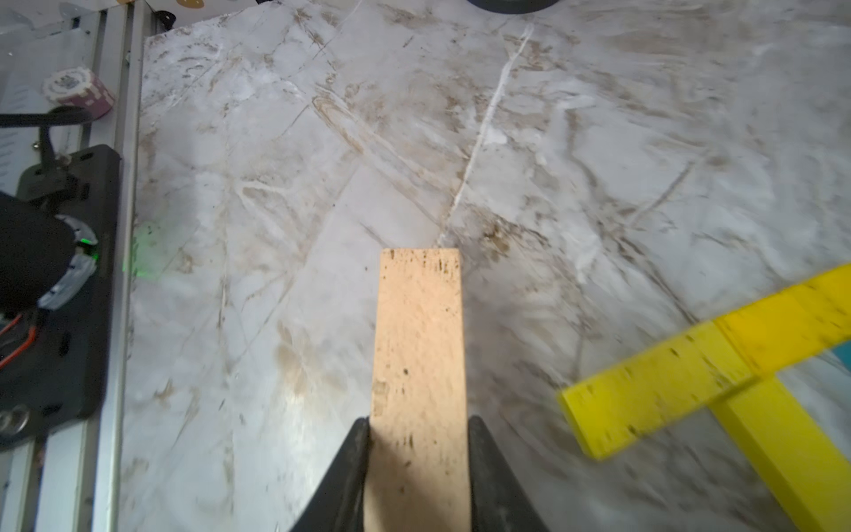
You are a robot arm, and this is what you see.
- How long would the yellow bar at pixel (657, 386) be if I held it up to a ruler in m? Number only.
= 0.090
- For the log: distance between the pale bare wood block at pixel (418, 473) and the yellow bar at pixel (657, 386) in m? Number only.
= 0.133
